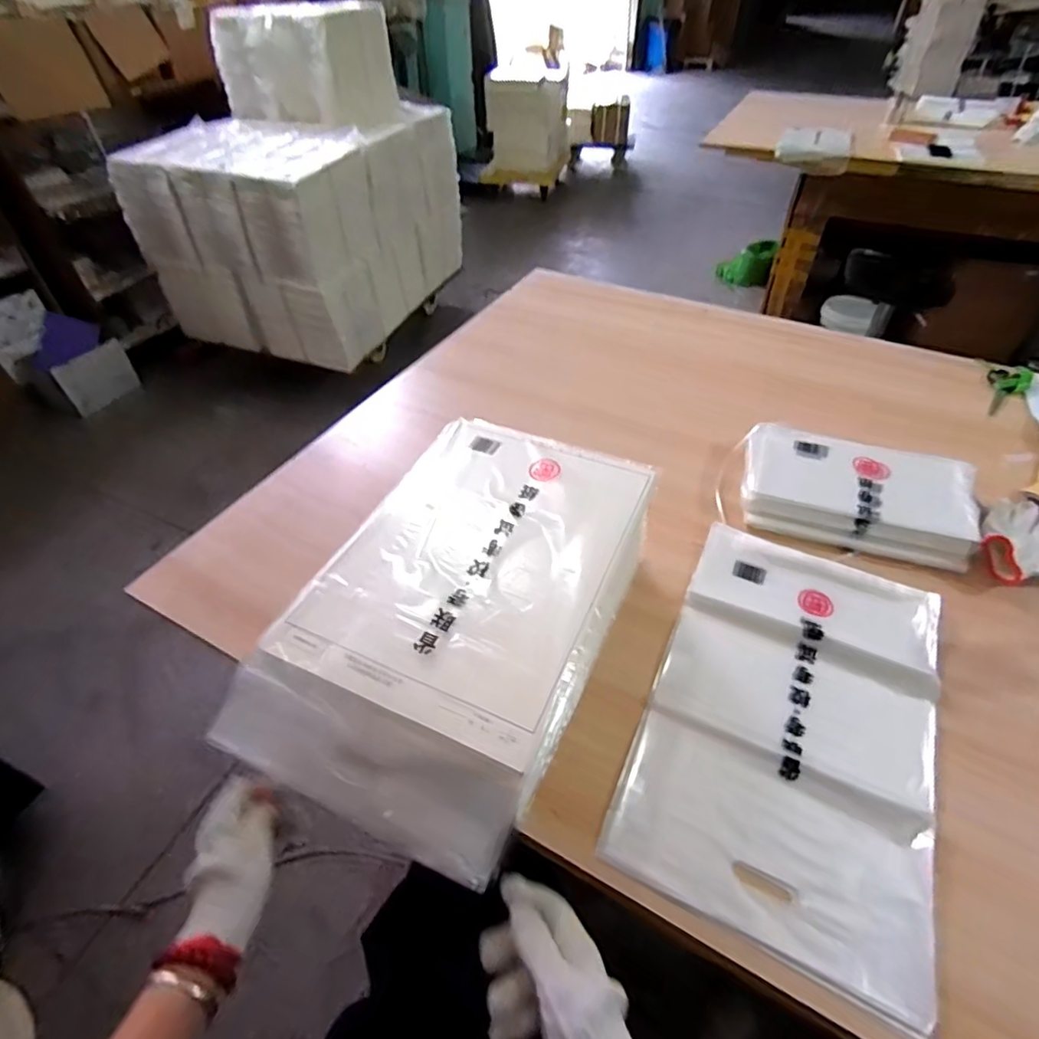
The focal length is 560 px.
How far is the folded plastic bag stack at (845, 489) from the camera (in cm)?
83.5
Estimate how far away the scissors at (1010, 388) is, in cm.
104.8
